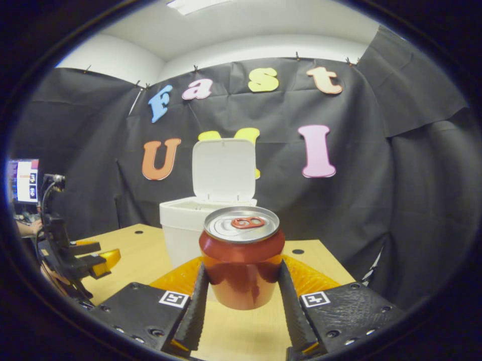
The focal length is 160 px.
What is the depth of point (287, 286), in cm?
8.4
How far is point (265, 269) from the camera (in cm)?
9.4
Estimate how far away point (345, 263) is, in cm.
65.4
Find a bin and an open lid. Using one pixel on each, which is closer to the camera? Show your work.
Bin: at (182, 225), depth ≈ 27.8 cm
Open lid: at (224, 170), depth ≈ 46.0 cm
Compare the depths: 27.8 < 46.0
Closer: bin
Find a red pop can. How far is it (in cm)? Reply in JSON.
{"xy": [242, 250], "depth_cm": 9.1}
